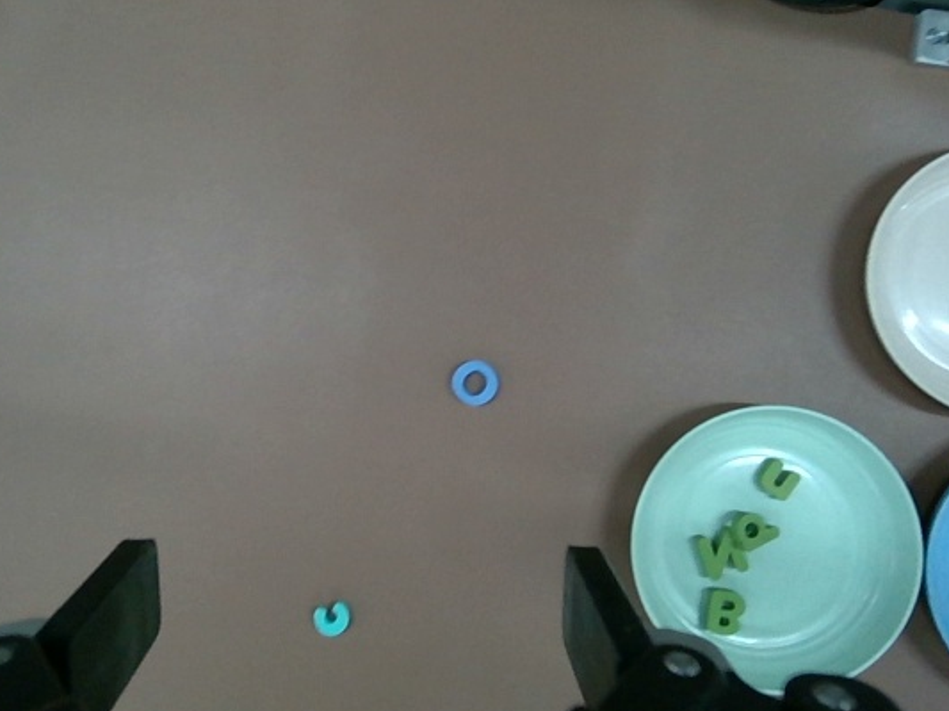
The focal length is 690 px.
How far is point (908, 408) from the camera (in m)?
0.502
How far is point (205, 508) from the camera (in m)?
0.520
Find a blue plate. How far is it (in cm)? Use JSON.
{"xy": [940, 555], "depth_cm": 48.4}
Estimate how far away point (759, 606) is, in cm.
49.4
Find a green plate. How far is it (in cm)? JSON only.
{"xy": [830, 590], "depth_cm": 49.2}
